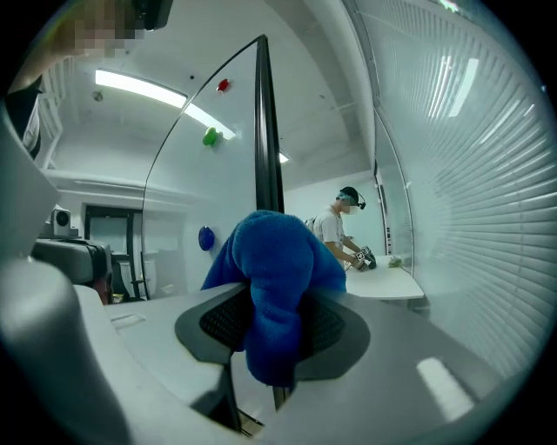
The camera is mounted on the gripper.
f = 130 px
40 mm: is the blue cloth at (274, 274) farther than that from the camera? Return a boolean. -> true
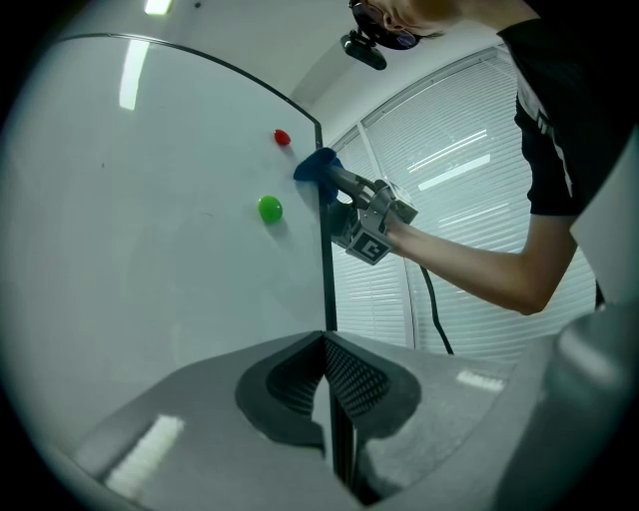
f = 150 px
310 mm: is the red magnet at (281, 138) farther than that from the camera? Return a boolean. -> false
